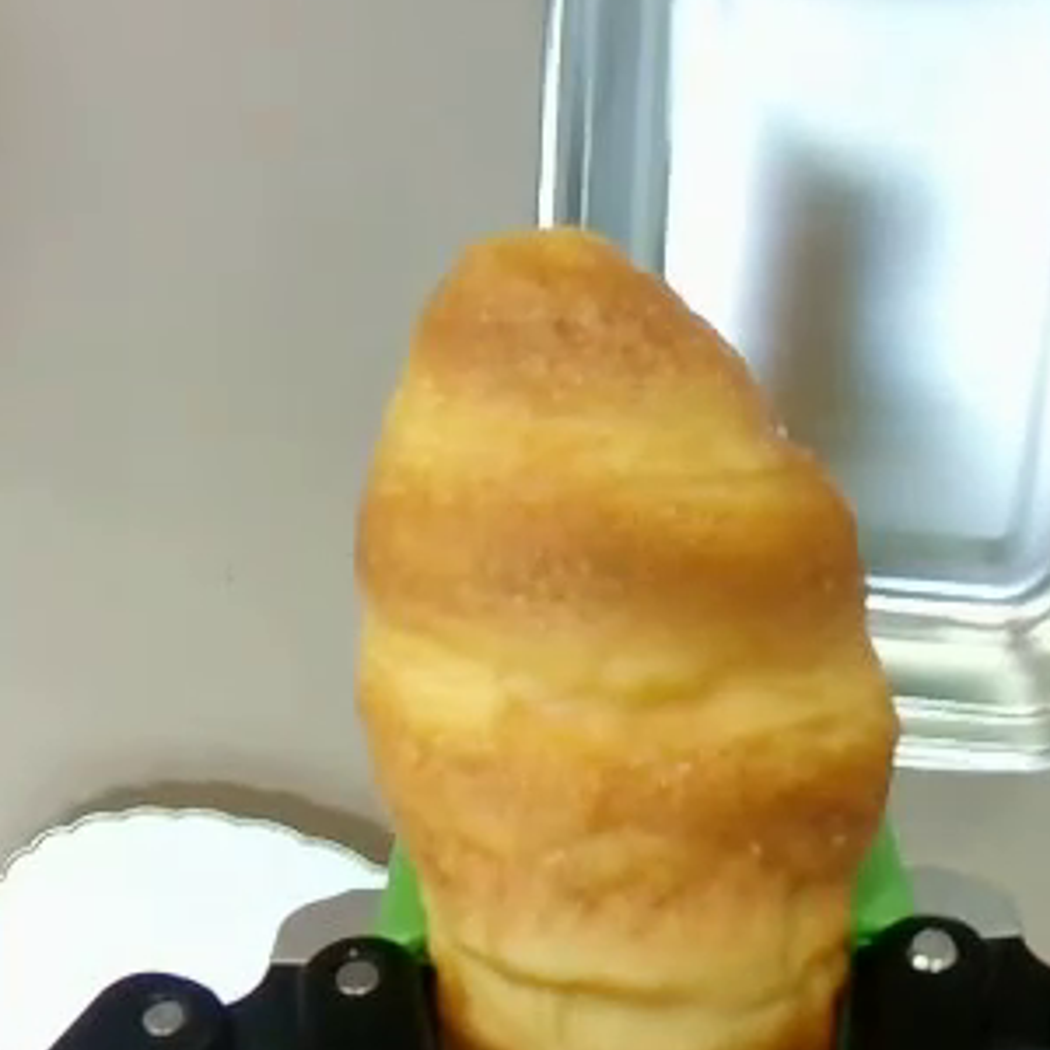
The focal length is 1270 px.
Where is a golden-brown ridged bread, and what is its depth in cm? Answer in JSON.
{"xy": [628, 712], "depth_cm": 10.6}
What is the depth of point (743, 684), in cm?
10.7
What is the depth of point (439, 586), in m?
0.110
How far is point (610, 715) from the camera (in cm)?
10.6
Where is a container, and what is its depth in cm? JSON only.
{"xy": [908, 92], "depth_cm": 25.5}
